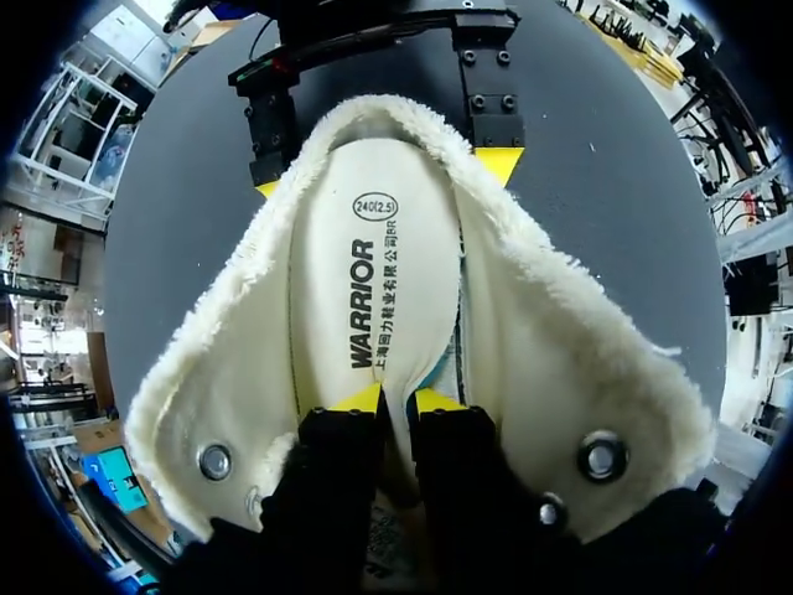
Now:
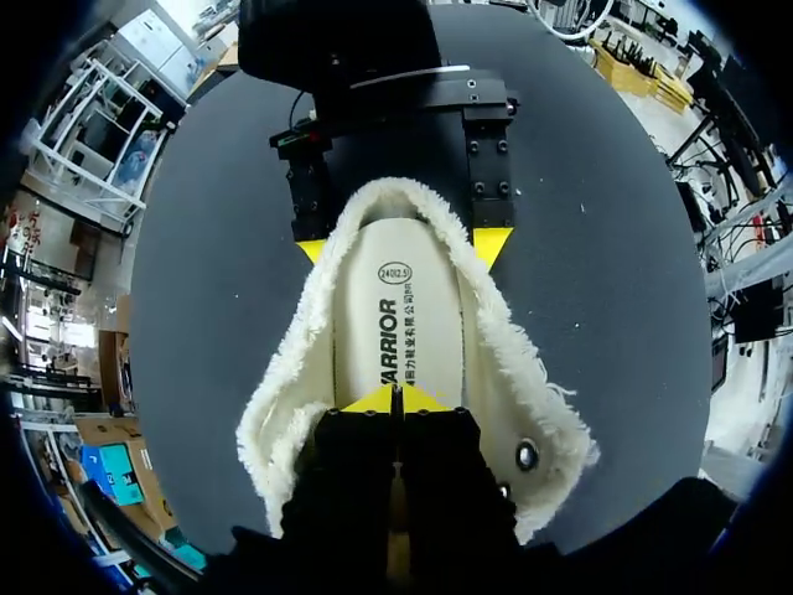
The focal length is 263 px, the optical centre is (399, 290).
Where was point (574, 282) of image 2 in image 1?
[590, 227]
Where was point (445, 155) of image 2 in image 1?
[431, 88]
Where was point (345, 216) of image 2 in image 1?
[310, 141]
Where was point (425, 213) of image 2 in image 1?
[413, 129]
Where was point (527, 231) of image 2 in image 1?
[532, 167]
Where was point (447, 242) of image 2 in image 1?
[444, 157]
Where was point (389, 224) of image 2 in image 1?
[367, 146]
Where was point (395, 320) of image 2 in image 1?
[372, 268]
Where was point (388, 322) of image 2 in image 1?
[362, 271]
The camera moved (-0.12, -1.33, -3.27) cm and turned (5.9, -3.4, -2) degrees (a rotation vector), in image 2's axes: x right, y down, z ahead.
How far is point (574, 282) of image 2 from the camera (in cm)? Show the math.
Same point in image 1: (590, 227)
Lens distortion: too large to triangulate
Depth ≈ 13.8 cm
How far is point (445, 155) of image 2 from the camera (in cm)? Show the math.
Same point in image 1: (431, 88)
Lens distortion: too large to triangulate
Depth ≈ 16.8 cm
